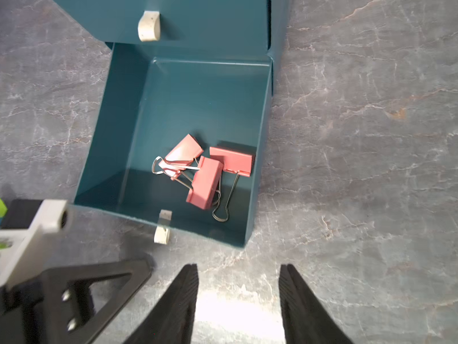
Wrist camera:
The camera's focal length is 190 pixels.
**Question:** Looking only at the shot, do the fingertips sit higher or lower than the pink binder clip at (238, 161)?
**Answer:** lower

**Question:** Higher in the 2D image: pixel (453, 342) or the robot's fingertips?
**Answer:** the robot's fingertips

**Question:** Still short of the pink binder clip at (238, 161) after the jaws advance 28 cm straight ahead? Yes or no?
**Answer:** no

